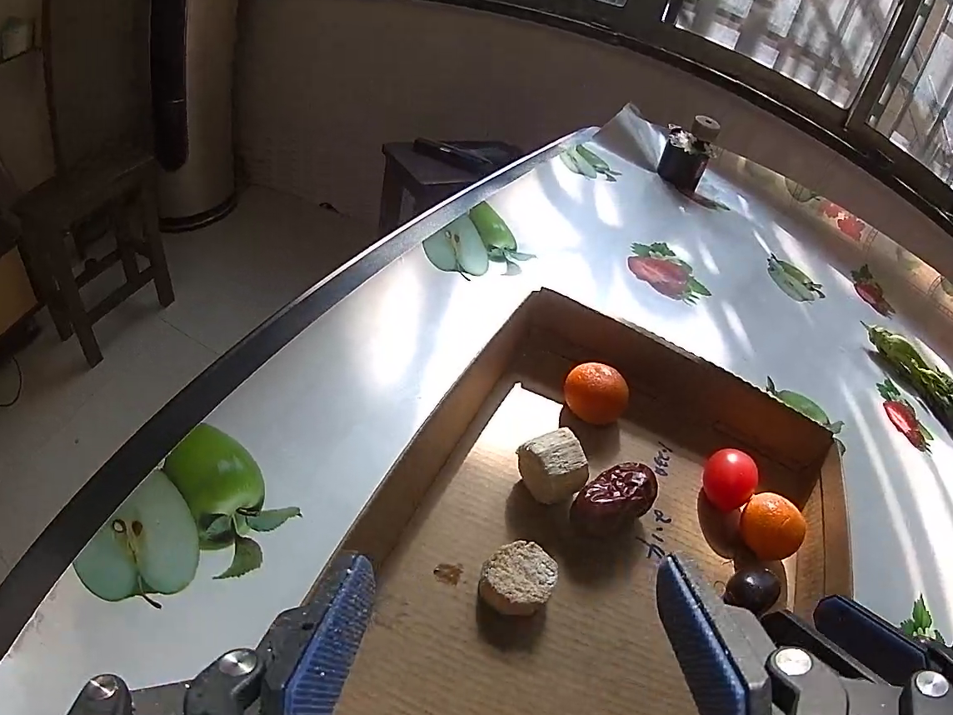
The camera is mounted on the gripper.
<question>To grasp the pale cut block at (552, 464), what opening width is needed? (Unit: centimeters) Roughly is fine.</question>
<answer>Somewhere near 3 centimeters.</answer>
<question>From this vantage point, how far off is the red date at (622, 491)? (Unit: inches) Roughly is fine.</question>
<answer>8 inches.</answer>
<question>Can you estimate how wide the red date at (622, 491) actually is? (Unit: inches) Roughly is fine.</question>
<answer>About 1 inch across.</answer>
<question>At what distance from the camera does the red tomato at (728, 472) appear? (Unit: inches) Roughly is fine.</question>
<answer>Around 9 inches.</answer>
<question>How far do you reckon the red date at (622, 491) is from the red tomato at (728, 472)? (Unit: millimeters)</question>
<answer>Close to 65 millimeters.</answer>
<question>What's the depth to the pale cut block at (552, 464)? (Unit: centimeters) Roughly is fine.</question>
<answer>That's 21 centimeters.</answer>
